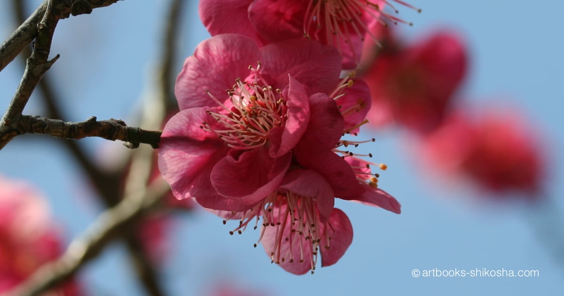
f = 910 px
> I'm about to grab the blossom petal at column 189, row 154. How wide is it?
Best guess: 13 mm.
> How far off is the blossom petal at column 189, row 154 from whoever took this picture?
132 mm from the camera.
